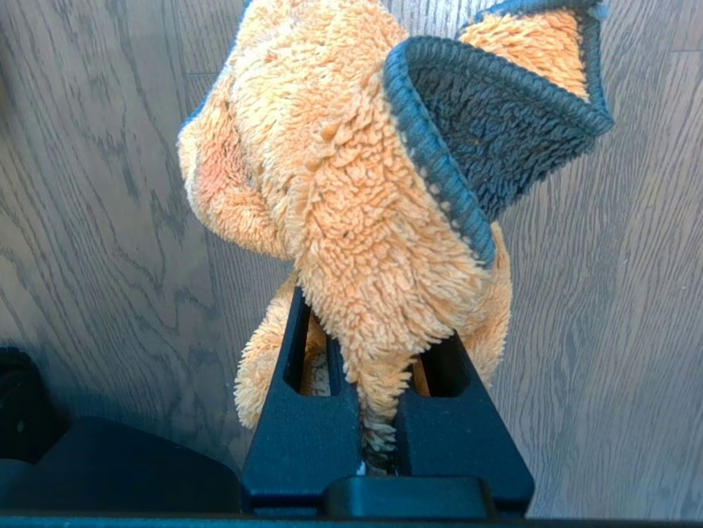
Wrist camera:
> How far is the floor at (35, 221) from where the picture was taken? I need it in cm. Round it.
Maybe 41 cm.
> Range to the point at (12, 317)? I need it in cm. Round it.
Somewhere near 45 cm.
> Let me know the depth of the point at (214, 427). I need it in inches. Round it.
About 21 in.
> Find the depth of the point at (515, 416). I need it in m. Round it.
About 0.55 m from the camera.
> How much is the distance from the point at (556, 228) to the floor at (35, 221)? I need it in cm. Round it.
Just about 49 cm.
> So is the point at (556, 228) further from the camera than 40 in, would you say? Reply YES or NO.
NO.
